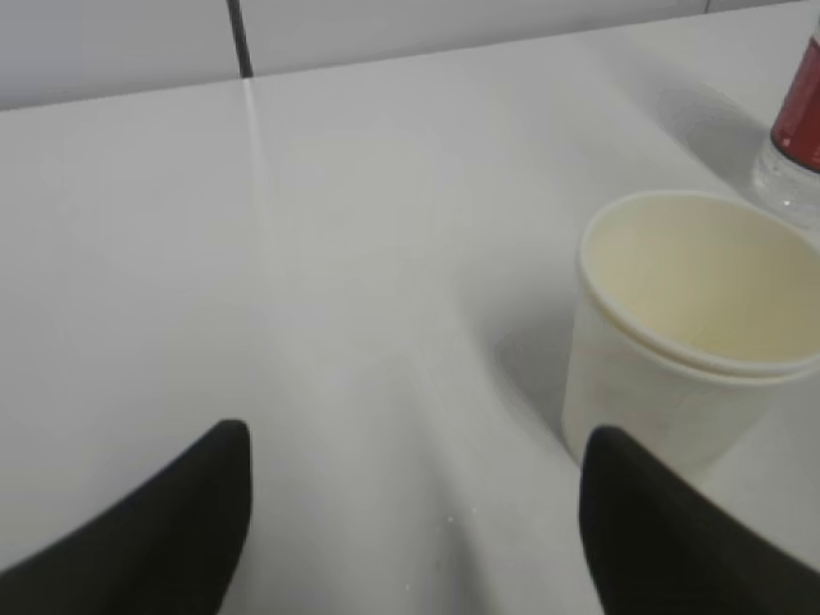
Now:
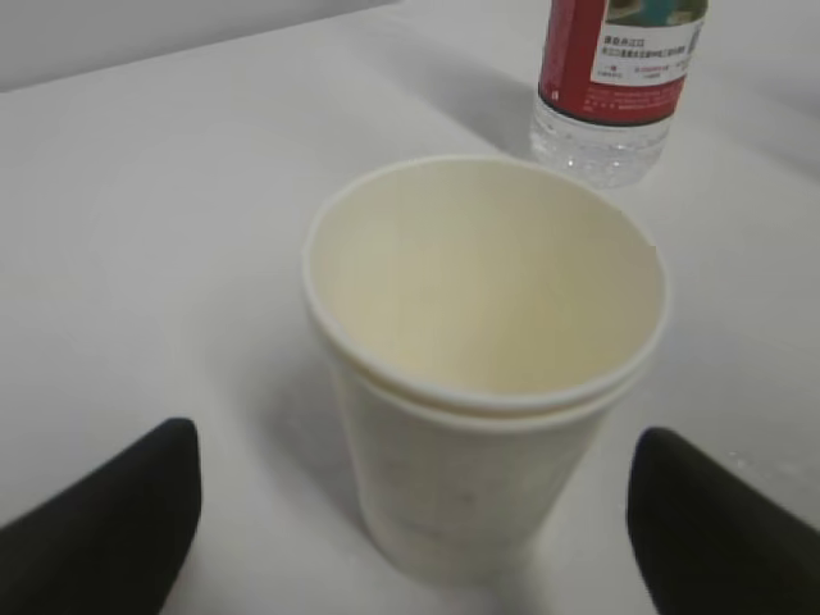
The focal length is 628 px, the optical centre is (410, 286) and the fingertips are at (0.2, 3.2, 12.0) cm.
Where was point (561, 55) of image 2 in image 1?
[801, 109]
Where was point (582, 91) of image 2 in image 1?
[813, 144]
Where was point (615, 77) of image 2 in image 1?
out of view
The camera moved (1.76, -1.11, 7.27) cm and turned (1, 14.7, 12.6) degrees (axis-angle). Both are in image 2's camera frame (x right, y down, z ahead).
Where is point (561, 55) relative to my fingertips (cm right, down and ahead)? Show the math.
Same point in image 1: (801, 109)
Lens distortion: small
Corrected for the turn = (801, 109) rotated by (-1, -14.7, -12.6) degrees = (565, 83)
Shift in y = 83 − 55 = 28 px
Pixels from centre = 83 − 286 = -203 px
Depth = (focal length × move down − pixels from centre × move ahead) ÷ shift = (628 × (-1.11) − (-203) × 7.27) ÷ 28 = (-697.08 − (-1475.81)) ÷ 28 = 778.73 ÷ 28 = 27.8 cm
Right of the camera = (x − centre x) × depth ÷ focal length = (561 − 410) × 27.8 ÷ 628 = 6.7 cm
Down from the camera = (y − centre y) × depth ÷ focal length = (55 − 286) × 27.8 ÷ 628 = -10.2 cm
From the fingertips = (right, down, depth) − fingertips = (6.7, -10.2, 27.8) − (0.2, 3.2, 12.0) = (6.5, -13.4, 15.8) cm
Between the fingers? no
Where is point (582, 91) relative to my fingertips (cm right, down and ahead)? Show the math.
Same point in image 1: (813, 144)
Lens distortion: small
Corrected for the turn = (813, 144) rotated by (-1, -14.7, -12.6) degrees = (581, 112)
Shift in y = 112 − 91 = 21 px
Pixels from centre = 112 − 286 = -174 px
Depth = (focal length × move down − pixels from centre × move ahead) ÷ shift = (628 × (-1.11) − (-174) × 7.27) ÷ 21 = (-697.08 − (-1264.98)) ÷ 21 = 567.9 ÷ 21 = 27.0 cm
Right of the camera = (x − centre x) × depth ÷ focal length = (582 − 410) × 27.0 ÷ 628 = 7.4 cm
Down from the camera = (y − centre y) × depth ÷ focal length = (91 − 286) × 27.0 ÷ 628 = -8.4 cm
From the fingertips = (right, down, depth) − fingertips = (7.4, -8.4, 27.0) − (0.2, 3.2, 12.0) = (7.2, -11.6, 15.0) cm
Between the fingers? no
